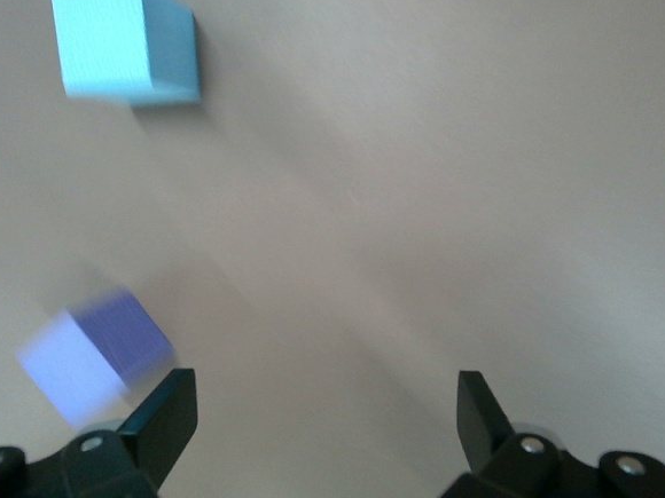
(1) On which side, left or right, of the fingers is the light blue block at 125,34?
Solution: Going by the photo, left.
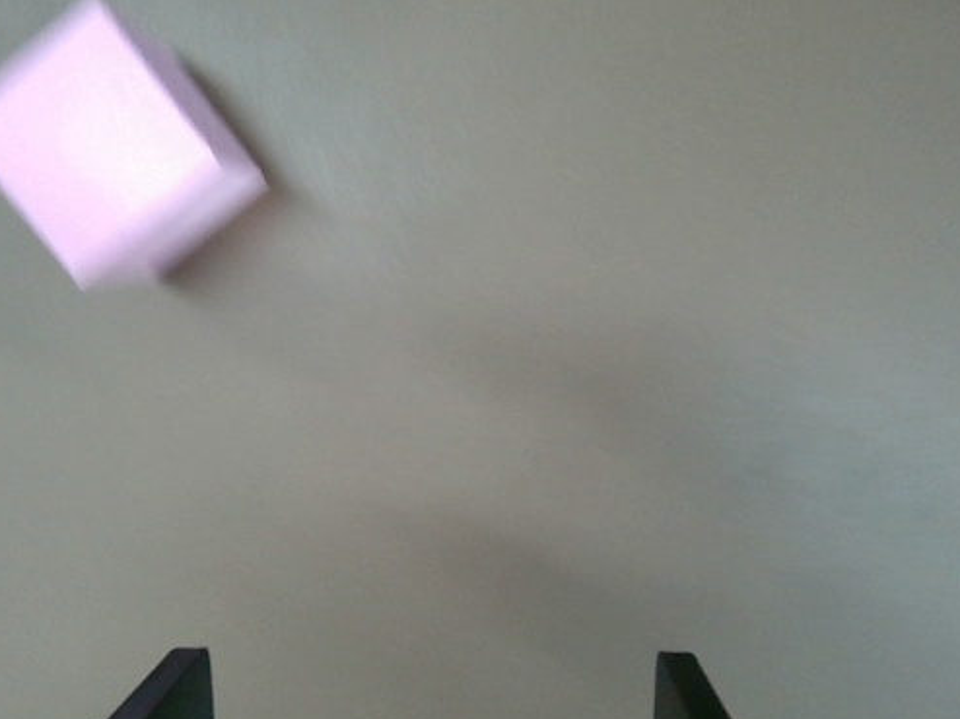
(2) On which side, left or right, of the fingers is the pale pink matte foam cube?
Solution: Going by the photo, left.
